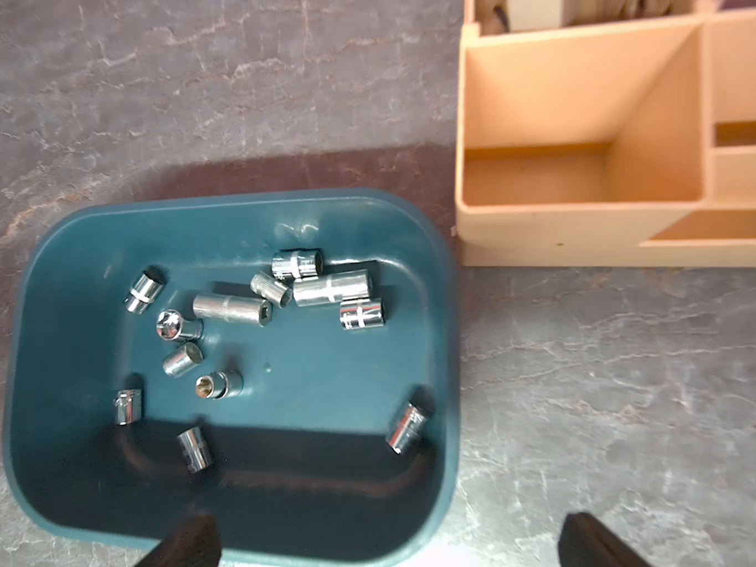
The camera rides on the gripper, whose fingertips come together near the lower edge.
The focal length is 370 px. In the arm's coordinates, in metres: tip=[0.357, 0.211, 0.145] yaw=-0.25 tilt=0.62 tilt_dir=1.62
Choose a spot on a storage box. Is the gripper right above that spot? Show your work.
Storage box: pixel (25, 369)
Spot straight below the gripper: (428, 449)
Gap right in the picture ≈ -0.221 m
Gap up in the picture ≈ 0.042 m
Picture right, in the arm's axes = (cos(yaw), sin(yaw)) = (cos(-0.25), sin(-0.25)) = (0.969, -0.247)
Picture up, in the arm's axes = (-sin(yaw), cos(yaw)) = (0.247, 0.969)
Move = gap right × picture right + gap up × picture up = -0.221 × (0.969, -0.247) + 0.042 × (0.247, 0.969) = (-0.204, 0.095) m
New position = tip + move = (0.357, 0.211) + (-0.204, 0.095) = (0.153, 0.306) m
Distance to move = √((-0.204)² + 0.095²) = 0.225 m
Lined up (within 0.02 m)? 0.225 ≥ 0.02, so no
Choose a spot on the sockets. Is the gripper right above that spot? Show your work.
Sockets: pixel (232, 309)
Spot straight below the gripper: (428, 449)
Gap right in the picture ≈ -0.123 m
Gap up in the picture ≈ 0.078 m
Picture right, in the arm's axes = (cos(yaw), sin(yaw)) = (cos(-0.25), sin(-0.25)) = (0.969, -0.247)
Picture up, in the arm's axes = (-sin(yaw), cos(yaw)) = (0.247, 0.969)
Move = gap right × picture right + gap up × picture up = -0.123 × (0.969, -0.247) + 0.078 × (0.247, 0.969) = (-0.100, 0.106) m
New position = tip + move = (0.357, 0.211) + (-0.100, 0.106) = (0.257, 0.317) m
Distance to move = √((-0.100)² + 0.106²) = 0.146 m
Lined up (within 0.02 m)? 0.146 ≥ 0.02, so no
